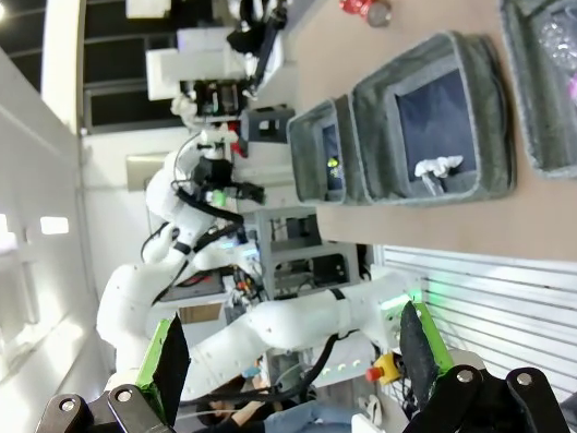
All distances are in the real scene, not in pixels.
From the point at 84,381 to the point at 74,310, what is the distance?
2.722 feet

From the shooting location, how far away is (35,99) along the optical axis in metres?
3.37

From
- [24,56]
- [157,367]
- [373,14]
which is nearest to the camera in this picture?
[157,367]

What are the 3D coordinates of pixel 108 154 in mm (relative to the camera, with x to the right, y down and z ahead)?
(-2644, -916, 5438)

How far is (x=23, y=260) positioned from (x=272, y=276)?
2123 mm

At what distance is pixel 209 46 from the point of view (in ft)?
14.03

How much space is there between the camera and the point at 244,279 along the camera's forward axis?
8.734ft

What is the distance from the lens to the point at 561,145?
37.6 centimetres

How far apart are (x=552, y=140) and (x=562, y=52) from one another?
0.343 ft

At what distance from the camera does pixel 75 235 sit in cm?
477.8

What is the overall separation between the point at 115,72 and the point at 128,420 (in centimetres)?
606.6

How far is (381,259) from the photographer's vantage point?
43.53 inches

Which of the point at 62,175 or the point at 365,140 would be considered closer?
the point at 365,140

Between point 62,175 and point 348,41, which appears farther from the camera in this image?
point 62,175

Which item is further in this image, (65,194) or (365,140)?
(65,194)

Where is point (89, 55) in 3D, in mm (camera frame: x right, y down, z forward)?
(-2884, -2361, 5010)

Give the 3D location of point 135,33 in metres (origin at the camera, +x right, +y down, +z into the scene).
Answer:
(-2.243, -2.711, 5.188)

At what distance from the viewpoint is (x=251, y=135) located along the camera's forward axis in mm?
3757

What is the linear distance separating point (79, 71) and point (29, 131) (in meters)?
2.12

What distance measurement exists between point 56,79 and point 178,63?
1980mm

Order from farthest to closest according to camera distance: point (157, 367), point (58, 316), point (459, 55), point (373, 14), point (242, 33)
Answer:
point (58, 316), point (242, 33), point (373, 14), point (459, 55), point (157, 367)

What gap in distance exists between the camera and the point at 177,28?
17.671 ft

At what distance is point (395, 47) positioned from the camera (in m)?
0.68
